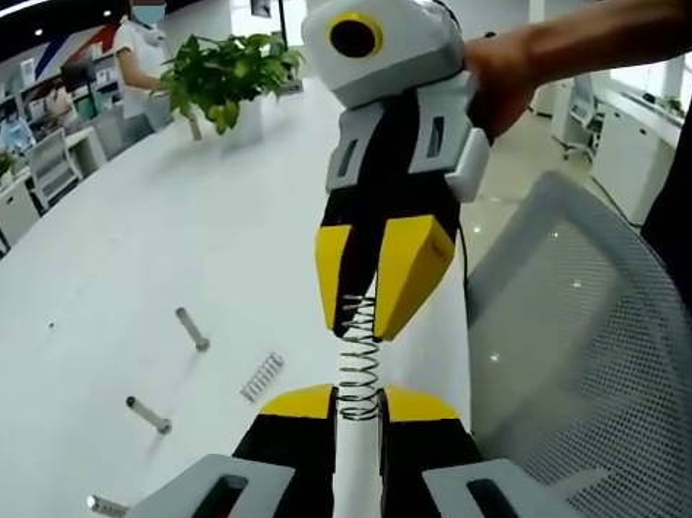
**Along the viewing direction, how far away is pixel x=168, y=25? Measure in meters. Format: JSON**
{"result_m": 3.973}

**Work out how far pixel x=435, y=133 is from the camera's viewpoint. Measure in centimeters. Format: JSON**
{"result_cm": 12.6}

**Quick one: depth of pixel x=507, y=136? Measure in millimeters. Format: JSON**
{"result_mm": 2865}

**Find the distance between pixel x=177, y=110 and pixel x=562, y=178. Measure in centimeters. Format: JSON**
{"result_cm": 92.5}

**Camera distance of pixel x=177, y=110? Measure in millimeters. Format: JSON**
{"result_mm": 725}

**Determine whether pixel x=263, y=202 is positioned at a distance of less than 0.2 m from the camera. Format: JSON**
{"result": false}

